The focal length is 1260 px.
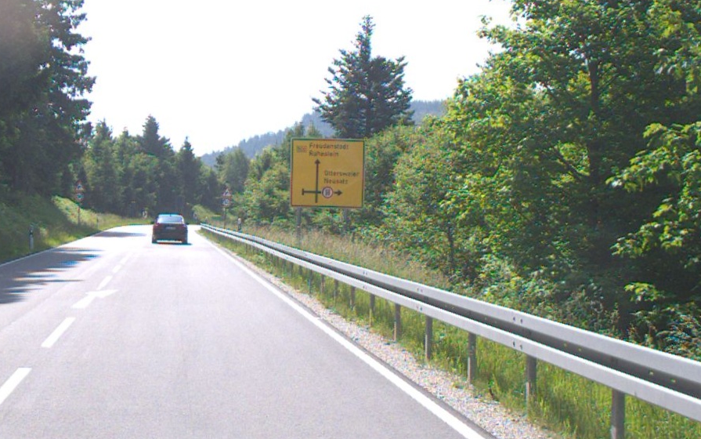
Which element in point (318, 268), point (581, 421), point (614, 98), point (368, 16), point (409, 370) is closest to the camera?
point (581, 421)

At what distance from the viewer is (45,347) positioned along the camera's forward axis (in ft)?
45.7

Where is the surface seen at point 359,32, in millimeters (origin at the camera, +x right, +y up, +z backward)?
(534, 10377, -74256)

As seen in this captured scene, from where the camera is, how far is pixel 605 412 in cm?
923

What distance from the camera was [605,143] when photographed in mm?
27881

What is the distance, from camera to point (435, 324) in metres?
14.5

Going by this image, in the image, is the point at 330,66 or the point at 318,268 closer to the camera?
the point at 318,268

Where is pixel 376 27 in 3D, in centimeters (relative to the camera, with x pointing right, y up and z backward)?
(144, 1058, -7394)

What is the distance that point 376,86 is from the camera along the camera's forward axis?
237 ft

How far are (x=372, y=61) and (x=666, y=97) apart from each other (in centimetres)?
4494

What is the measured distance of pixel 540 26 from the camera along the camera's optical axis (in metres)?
25.6

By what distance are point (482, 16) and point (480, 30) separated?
1.59ft

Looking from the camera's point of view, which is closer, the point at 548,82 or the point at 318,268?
the point at 318,268

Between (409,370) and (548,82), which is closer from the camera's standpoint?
(409,370)

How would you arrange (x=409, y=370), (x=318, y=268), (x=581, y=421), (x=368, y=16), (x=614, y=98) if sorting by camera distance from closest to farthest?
1. (x=581, y=421)
2. (x=409, y=370)
3. (x=318, y=268)
4. (x=614, y=98)
5. (x=368, y=16)

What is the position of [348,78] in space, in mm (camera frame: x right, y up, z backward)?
(-129, 7652, -72443)

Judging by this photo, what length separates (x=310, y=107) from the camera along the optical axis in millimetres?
74195

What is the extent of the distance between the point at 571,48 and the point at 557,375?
656 inches

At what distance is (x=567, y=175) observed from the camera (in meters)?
30.0

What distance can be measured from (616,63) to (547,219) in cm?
580

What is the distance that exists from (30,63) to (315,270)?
88.2 feet

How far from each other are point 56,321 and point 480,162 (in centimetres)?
1488

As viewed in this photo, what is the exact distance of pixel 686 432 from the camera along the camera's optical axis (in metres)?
7.94
